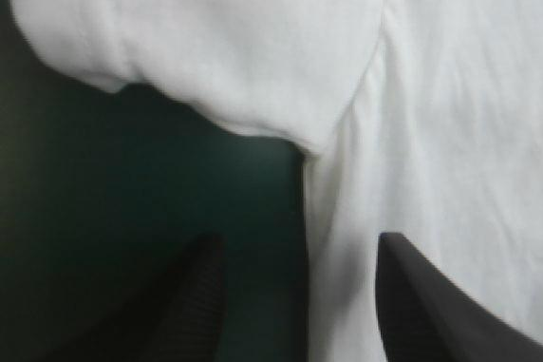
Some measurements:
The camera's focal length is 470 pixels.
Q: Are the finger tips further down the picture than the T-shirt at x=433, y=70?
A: Yes
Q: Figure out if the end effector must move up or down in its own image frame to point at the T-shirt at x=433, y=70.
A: Up
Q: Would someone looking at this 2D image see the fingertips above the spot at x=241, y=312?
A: Yes
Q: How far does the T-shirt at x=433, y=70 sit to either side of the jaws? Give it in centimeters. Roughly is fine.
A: 4 cm right
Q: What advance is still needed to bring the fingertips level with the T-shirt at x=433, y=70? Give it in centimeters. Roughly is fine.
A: Approximately 4 cm
